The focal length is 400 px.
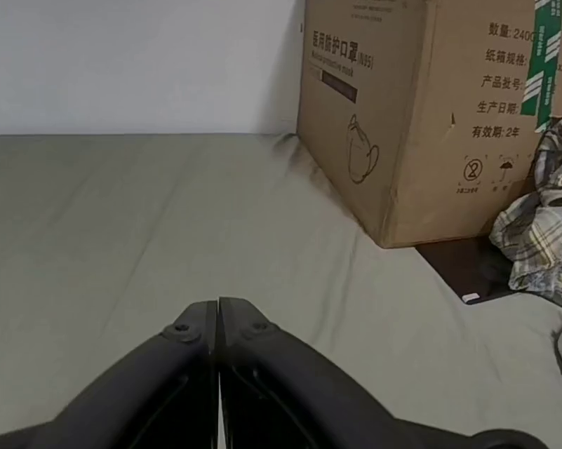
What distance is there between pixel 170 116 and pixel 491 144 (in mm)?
837

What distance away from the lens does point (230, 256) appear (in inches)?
24.52

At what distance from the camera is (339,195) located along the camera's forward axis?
84.7cm

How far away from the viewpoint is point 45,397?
0.357 meters

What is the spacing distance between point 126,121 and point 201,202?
0.477 m

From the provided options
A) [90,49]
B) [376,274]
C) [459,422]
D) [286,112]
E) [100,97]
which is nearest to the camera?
[459,422]

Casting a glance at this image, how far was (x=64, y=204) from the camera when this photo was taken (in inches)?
26.87

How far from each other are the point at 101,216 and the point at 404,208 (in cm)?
52.8

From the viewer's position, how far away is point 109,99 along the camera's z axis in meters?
1.006

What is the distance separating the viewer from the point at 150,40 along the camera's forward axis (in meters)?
0.949

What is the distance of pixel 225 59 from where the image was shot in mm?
1030

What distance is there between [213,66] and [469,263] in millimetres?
816

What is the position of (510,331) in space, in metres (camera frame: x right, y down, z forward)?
(0.327, 0.167, 0.512)

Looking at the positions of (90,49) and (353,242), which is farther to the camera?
(90,49)

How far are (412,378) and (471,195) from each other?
14.45 inches

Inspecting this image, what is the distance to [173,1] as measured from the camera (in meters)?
0.908

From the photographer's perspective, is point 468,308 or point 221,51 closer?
point 468,308

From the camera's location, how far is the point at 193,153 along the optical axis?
0.967 metres

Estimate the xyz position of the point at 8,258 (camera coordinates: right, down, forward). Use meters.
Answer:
(-0.416, 0.074, 0.526)

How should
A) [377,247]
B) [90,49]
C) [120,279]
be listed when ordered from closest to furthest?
[120,279] → [377,247] → [90,49]

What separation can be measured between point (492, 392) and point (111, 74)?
3.591ft

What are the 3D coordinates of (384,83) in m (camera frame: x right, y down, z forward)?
(0.182, -0.233, 0.639)
